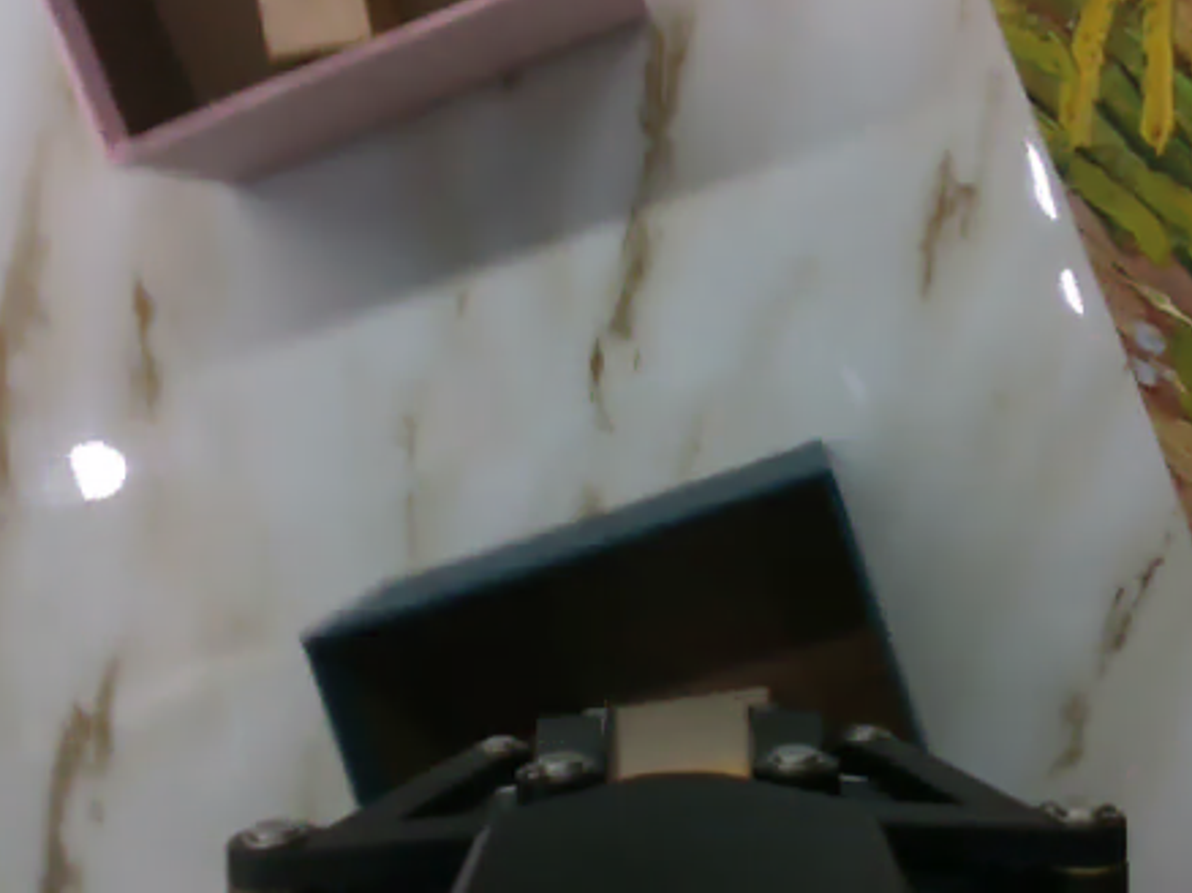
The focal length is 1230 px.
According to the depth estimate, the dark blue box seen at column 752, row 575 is 0.38 metres from the camera.
